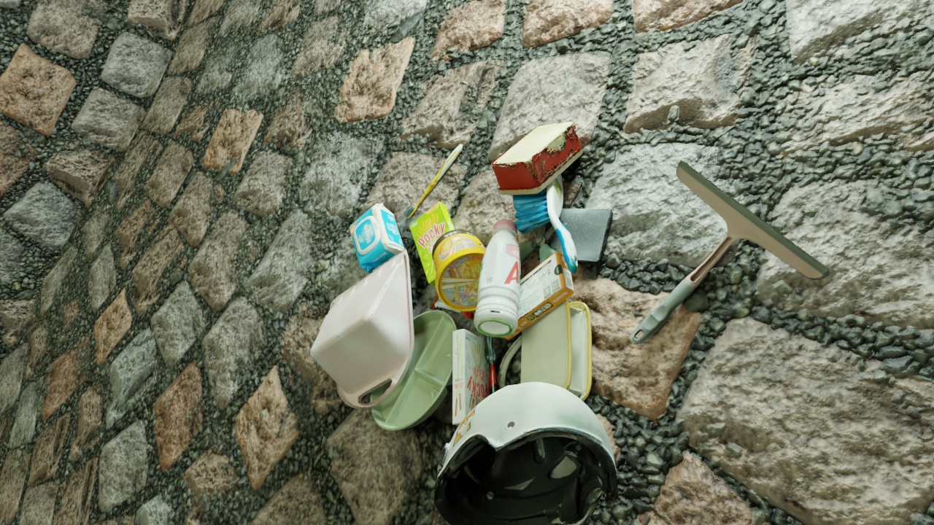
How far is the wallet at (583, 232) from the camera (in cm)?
112.4
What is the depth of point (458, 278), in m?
1.12
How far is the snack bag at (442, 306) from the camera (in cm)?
122.7
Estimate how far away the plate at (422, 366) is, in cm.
119.1
